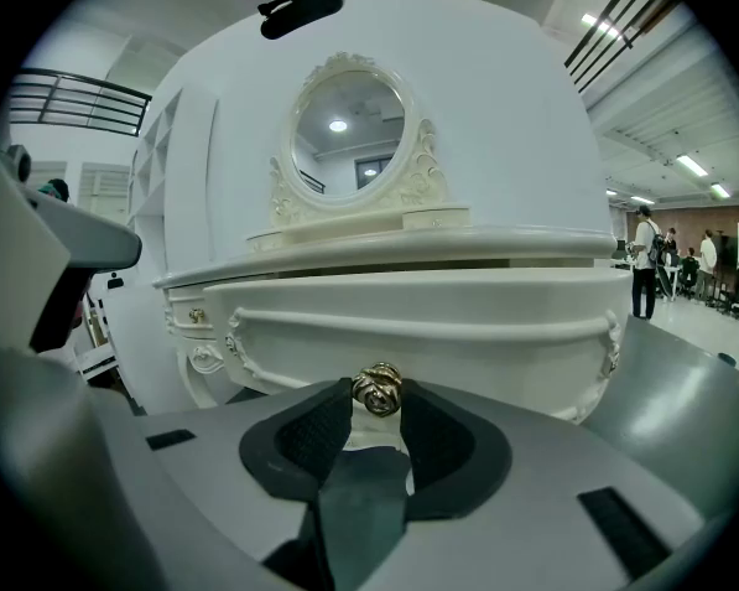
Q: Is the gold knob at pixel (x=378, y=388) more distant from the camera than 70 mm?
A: Yep.
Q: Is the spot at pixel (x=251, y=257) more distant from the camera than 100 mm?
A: Yep.
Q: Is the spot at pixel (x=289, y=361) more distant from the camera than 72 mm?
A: Yep.
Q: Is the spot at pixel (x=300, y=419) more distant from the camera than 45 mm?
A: Yep.
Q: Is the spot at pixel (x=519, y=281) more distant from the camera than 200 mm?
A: Nope.
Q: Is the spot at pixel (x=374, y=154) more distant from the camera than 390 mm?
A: Yep.
